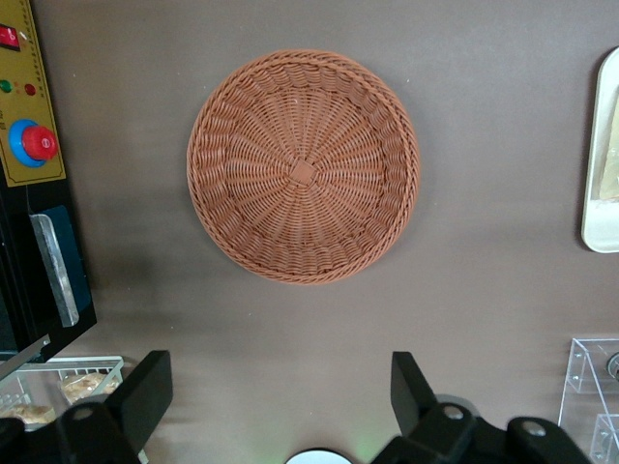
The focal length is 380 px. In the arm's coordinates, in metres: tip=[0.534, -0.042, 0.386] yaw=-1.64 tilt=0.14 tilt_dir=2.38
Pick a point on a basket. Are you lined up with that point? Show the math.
Basket: pixel (304, 154)
Going straight down, the gripper lands at: (325, 201)
Error right in the picture ≈ -0.029 m
Error up in the picture ≈ 0.065 m
Picture right, in the arm's axes = (cos(yaw), sin(yaw)) = (cos(-1.64), sin(-1.64)) = (-0.069, -0.998)
Picture up, in the arm's axes = (-sin(yaw), cos(yaw)) = (0.998, -0.069)
Move = error right * picture right + error up * picture up = -0.029 * (-0.069, -0.998) + 0.065 * (0.998, -0.069) = (0.067, 0.024) m
Target = tip + move = (0.534, -0.042) + (0.067, 0.024) = (0.601, -0.018) m
Distance to move = sqrt(0.067^2 + 0.024^2) = 0.071 m
Lined up (within 0.02 m)? 0.071 >= 0.02, so no
